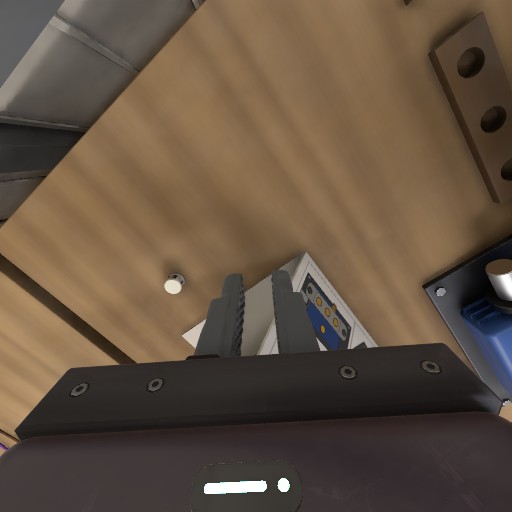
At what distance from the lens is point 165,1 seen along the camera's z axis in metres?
0.38

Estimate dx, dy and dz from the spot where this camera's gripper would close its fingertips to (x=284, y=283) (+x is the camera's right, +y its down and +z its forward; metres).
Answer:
(0.014, -0.004, -0.023)

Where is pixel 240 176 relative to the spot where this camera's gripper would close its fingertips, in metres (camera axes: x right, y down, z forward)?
(-0.017, -0.099, 0.094)

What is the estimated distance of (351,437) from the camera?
0.164 ft

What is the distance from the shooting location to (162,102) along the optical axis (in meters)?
0.23

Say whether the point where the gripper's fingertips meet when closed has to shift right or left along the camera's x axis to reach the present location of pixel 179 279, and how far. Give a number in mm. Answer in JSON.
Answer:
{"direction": "left", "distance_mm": 88}

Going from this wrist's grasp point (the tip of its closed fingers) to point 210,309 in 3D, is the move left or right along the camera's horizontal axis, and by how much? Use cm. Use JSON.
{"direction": "left", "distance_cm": 2.3}

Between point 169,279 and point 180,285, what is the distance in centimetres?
1.4

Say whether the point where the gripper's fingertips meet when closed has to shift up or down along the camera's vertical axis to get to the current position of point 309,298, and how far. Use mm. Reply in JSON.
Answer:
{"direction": "down", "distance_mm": 24}

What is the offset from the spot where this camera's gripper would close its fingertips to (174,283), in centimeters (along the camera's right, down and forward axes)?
(-9.2, 1.2, 12.1)

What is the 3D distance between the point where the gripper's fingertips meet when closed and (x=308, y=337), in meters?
0.07

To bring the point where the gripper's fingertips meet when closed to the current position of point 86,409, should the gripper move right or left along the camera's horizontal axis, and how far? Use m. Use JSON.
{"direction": "left", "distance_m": 0.043}

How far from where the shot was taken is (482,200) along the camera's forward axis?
0.861 feet

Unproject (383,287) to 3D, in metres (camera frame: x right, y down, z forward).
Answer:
(0.151, 0.037, 0.302)

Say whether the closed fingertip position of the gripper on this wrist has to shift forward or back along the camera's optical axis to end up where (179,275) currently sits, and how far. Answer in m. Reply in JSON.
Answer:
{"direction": "forward", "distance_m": 0.132}

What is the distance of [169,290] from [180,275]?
2.1 centimetres

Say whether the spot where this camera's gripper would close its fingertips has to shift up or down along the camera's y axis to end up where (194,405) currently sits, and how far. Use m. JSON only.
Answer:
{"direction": "down", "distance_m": 0.017}

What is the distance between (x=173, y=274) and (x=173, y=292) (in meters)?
0.02

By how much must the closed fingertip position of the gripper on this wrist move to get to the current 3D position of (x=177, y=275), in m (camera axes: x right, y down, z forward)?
(-0.092, 0.004, 0.132)

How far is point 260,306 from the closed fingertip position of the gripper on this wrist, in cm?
15.5
